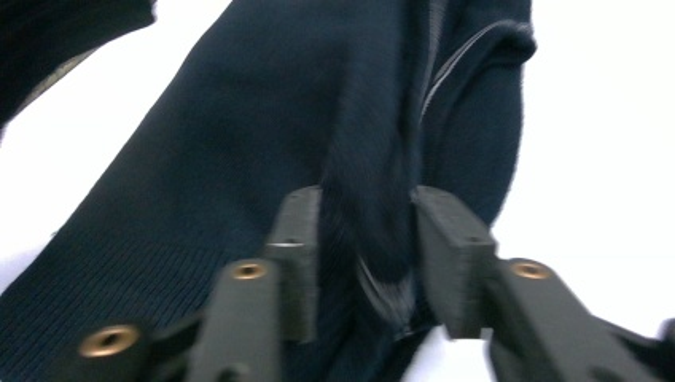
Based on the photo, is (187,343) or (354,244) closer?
(187,343)

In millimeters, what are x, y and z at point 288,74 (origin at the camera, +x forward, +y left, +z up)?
(215, 30, 72)

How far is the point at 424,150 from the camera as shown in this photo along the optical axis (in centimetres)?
18.3

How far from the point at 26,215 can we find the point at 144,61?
166 millimetres

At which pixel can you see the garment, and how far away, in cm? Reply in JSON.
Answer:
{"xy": [239, 159], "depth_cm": 18.9}

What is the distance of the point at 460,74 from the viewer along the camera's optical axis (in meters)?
0.20

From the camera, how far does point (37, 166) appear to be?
0.835 ft

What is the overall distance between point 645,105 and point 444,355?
17.9cm

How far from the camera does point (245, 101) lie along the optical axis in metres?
0.21

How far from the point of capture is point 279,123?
0.20 meters

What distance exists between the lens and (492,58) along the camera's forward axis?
0.21m

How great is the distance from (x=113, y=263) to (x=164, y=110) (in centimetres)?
9.9

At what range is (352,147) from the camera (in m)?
0.15

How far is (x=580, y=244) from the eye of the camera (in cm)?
15.1

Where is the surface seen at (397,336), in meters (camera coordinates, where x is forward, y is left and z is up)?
(0.124, -0.022, -0.053)

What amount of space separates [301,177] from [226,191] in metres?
0.04

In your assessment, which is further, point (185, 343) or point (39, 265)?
point (39, 265)

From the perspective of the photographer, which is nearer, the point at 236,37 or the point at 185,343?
the point at 185,343
